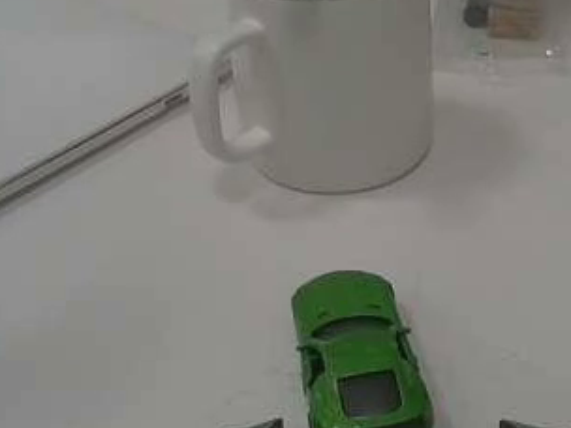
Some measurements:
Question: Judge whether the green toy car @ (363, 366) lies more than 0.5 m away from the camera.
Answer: No

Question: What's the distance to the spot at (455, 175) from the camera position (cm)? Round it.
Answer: 34 cm

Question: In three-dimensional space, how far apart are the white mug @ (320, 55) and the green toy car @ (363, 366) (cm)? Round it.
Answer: 14 cm

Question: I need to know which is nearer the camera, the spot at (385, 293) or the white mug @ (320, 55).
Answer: The spot at (385, 293)

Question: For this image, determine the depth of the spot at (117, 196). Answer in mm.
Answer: 354 mm

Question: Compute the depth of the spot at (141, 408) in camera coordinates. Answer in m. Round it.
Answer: 0.25 m

